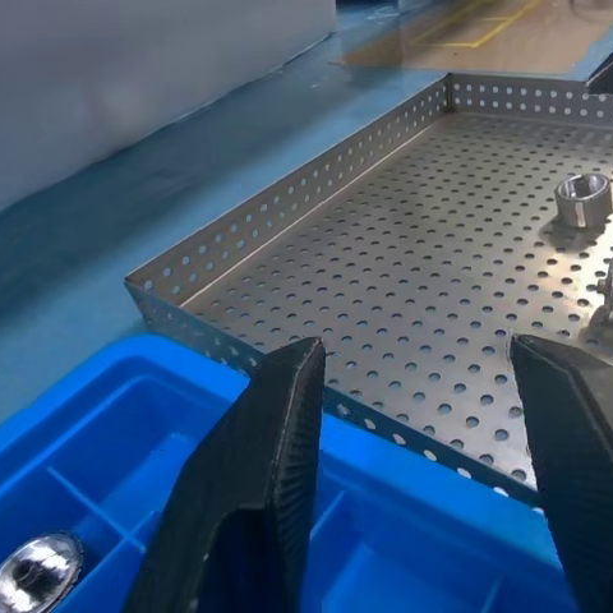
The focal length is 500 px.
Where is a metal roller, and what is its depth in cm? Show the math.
Pixel: (584, 194)
Opposite edges: (580, 175), (586, 226)
Apparent size = sqrt((586 - 580)**2 + (226 - 175)**2) = 51 px
Physical size ~ 3.5 cm
Depth = focal length * physical size / apparent size = 500 * 3.5 / 51 = 34.3 cm
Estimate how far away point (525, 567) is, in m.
0.133
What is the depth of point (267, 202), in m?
0.378
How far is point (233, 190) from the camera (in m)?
0.458
